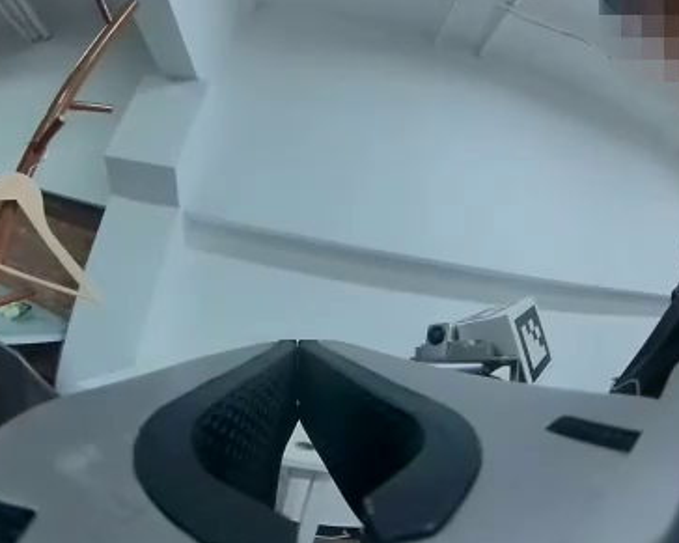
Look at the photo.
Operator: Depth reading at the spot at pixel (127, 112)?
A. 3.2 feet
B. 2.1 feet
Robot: A.
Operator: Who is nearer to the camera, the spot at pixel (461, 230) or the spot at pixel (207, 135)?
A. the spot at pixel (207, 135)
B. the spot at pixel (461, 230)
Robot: A.
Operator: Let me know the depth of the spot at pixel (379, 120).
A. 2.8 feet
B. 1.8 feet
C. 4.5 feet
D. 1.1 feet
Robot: C.
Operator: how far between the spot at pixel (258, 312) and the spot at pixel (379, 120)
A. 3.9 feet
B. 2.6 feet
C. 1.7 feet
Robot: A.
